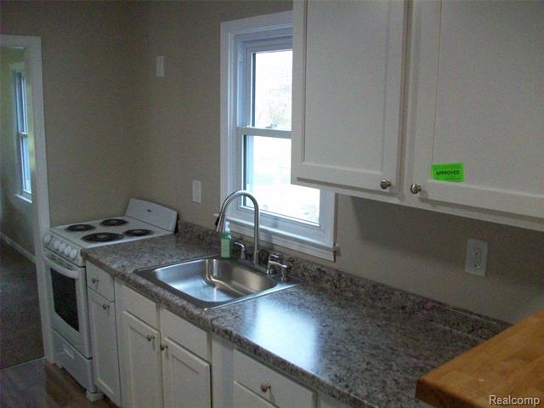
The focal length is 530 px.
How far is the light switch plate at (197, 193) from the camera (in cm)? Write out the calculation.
Opposite edges: (196, 180), (196, 203)
Actual span ≈ 13.5 cm
Span in the image = 203 − 180 = 23 px
Depth = focal length × actual span / span in the image = 530 × 13.5 / 23 = 311.1 cm
